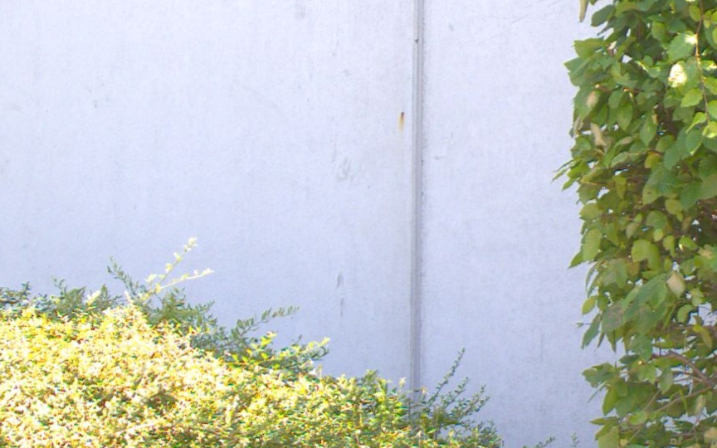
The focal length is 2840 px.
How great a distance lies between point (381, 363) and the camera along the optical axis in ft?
25.9

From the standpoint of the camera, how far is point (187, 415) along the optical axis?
19.3 ft

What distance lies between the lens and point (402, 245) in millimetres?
7877

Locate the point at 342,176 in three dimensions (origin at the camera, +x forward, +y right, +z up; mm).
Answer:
(7980, -47, 134)

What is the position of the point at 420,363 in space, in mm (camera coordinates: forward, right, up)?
(7834, 170, -382)

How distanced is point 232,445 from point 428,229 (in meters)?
2.30

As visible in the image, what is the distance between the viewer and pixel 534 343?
7.65 metres

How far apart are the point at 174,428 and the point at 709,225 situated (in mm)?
1447

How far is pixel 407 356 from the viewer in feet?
25.9

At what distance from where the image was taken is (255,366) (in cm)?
702

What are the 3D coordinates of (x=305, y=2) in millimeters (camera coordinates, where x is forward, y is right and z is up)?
(8112, -150, 624)

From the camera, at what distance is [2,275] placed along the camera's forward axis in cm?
857

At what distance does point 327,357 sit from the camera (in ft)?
26.3

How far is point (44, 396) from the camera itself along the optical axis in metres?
5.79
